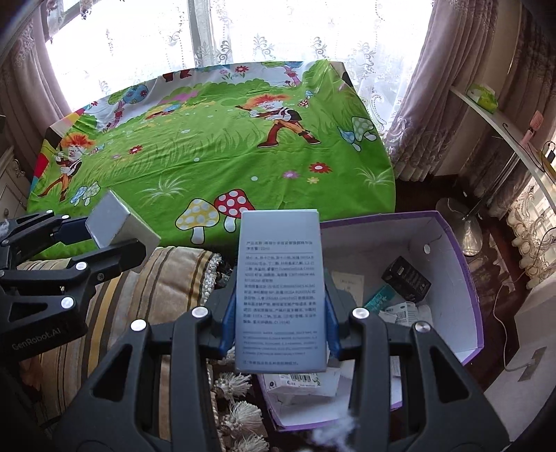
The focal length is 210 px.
The photo places the striped cushion @ (166, 278) at a depth of 18.4 centimetres.
The front-to-back separation from the spot at (351, 352) back to the spot at (290, 99) is 44.2 centimetres.
In the real scene, the spot at (346, 372) and the striped cushion @ (166, 278) are separated by 26.4 centimetres, point to point.
The spot at (346, 372) is at a depth of 23.1 centimetres.
Looking at the spot at (383, 58) and the spot at (314, 104), the one further back is the spot at (383, 58).
Along the camera's viewing axis, the spot at (277, 324) is 8.5 centimetres out.
The spot at (149, 345) sits 5.8 centimetres from the camera.
